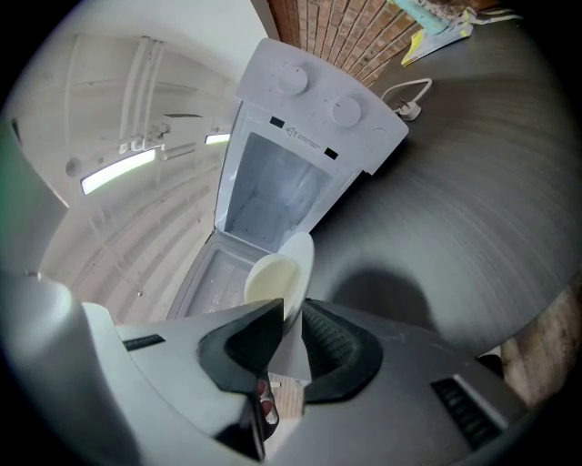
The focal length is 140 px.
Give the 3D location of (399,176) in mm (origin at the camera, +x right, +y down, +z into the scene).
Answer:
(155, -80, 161)

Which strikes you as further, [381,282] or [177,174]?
[177,174]

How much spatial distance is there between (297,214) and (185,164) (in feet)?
14.27

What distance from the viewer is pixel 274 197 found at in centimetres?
58.7

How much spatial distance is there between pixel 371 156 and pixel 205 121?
3839mm

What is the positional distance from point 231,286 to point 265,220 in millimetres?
273

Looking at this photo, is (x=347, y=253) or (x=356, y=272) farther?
(x=347, y=253)

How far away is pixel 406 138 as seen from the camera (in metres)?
0.16

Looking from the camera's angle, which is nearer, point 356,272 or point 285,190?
point 356,272

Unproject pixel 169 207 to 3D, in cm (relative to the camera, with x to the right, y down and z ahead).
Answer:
(-353.5, -69.6, 310.4)

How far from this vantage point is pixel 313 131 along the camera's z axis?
6.77 inches

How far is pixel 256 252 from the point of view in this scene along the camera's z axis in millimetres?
399

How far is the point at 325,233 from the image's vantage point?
0.31m

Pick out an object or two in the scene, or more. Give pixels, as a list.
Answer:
- plate (281,272)

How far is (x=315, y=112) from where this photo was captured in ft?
0.48

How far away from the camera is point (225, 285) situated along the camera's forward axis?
0.33 meters

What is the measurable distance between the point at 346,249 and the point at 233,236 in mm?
315

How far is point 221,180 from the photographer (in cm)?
26.8
